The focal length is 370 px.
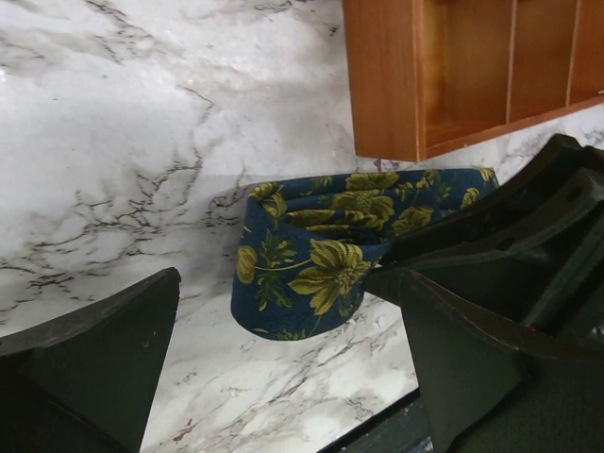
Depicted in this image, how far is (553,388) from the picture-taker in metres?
0.058

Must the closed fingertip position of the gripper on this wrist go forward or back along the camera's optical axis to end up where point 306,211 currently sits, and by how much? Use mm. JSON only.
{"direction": "forward", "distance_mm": 55}

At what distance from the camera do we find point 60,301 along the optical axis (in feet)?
0.514

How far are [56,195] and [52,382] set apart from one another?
98 mm

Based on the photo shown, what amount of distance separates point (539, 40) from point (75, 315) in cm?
32.4

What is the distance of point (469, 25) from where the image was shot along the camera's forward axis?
22.8cm

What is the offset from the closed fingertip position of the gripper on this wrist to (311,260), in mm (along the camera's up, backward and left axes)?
(6, -16, -10)

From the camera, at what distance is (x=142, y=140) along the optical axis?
0.527ft

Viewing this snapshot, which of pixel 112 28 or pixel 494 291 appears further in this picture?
pixel 494 291

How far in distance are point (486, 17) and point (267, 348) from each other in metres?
0.240

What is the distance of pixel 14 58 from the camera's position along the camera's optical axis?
0.429 feet

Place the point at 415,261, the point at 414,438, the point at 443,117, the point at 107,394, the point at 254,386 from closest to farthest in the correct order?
the point at 107,394 < the point at 415,261 < the point at 254,386 < the point at 443,117 < the point at 414,438

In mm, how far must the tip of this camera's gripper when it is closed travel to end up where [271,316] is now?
26

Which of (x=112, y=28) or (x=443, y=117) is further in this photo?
(x=443, y=117)

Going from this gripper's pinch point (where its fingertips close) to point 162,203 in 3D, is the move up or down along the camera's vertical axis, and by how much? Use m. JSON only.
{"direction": "up", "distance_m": 0.032}

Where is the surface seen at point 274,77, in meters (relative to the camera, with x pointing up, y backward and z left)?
(0.079, -0.189, 0.016)

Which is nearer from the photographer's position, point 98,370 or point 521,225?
point 98,370

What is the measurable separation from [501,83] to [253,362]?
9.00 inches

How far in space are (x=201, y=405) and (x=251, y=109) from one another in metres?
0.166

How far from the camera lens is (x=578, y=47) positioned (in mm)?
308

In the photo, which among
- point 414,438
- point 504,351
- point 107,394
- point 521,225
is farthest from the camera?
point 414,438

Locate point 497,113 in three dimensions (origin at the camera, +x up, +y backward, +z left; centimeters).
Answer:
(7.5, -23.4, -12.3)

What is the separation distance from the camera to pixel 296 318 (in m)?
0.166

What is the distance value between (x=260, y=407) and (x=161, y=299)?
13.8 centimetres

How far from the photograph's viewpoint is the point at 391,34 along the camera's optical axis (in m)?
0.182

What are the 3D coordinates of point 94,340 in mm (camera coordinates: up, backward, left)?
(-27, -89, 51)

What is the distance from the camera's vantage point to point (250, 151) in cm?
19.1
